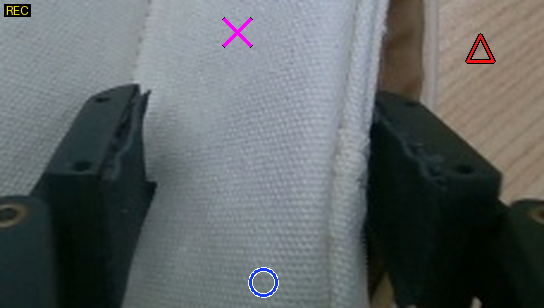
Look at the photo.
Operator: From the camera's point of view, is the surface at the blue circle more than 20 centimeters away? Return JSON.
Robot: {"answer": false}
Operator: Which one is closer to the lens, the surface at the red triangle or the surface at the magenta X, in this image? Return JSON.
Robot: {"answer": "surface at the magenta X"}
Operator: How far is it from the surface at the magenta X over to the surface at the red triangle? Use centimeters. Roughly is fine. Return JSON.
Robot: {"answer_cm": 7}
